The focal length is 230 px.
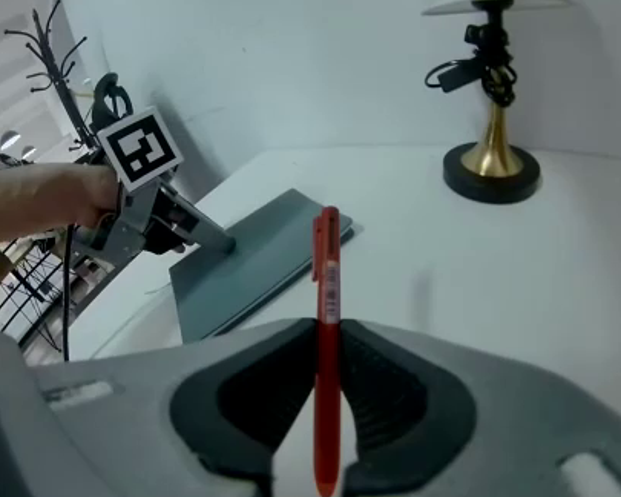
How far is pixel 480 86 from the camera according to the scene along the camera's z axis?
240 mm

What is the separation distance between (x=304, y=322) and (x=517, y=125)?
413mm

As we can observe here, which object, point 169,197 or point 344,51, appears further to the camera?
point 344,51

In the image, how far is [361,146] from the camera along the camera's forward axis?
1.440ft

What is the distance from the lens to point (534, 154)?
249mm

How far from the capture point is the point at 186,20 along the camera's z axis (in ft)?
1.34

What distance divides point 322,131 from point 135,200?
1.309 ft

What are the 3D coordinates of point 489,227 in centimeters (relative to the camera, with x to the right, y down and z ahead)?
(19.4, -1.5, 21.2)

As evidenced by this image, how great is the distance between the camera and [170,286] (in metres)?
0.32

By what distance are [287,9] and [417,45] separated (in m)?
0.26

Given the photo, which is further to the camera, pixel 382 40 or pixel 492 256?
pixel 382 40

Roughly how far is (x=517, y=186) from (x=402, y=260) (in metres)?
0.17

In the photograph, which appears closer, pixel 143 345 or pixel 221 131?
pixel 143 345

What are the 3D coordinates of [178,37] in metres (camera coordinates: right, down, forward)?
(-0.415, -0.598, 0.465)

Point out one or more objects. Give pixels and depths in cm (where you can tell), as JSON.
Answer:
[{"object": "pen", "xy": [325, 332], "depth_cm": 11.0}, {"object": "coat stand", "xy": [63, 71]}, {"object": "notebook", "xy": [259, 261], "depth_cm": 28.0}]

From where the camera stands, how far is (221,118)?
0.62m

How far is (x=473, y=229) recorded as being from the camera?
8.64 inches

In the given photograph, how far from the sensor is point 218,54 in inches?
17.65
